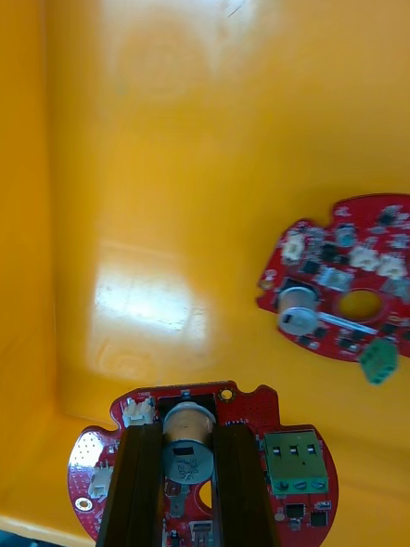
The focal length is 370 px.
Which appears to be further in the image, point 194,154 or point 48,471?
point 48,471

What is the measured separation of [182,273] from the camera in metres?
0.180

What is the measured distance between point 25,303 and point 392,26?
0.609 feet

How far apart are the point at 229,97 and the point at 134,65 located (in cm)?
3.9

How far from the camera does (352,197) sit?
0.495 ft

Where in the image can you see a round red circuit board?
(296, 460)

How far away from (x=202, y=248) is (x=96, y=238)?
0.173ft

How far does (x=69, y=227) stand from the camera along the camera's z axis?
175mm

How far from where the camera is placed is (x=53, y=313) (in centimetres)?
20.1

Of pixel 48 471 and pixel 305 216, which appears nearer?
pixel 305 216

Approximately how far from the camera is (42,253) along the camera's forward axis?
0.574 ft

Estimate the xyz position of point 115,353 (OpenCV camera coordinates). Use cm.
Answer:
(-5.2, 4.7, 21.3)

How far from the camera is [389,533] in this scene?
0.748 ft

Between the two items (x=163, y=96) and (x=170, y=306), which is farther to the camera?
(x=170, y=306)

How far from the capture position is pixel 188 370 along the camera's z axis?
0.211 metres

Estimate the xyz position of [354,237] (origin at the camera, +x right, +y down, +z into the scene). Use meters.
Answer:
(0.058, -0.014, 0.144)

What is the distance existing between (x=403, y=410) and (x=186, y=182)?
169 mm

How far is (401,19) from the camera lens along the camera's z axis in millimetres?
120
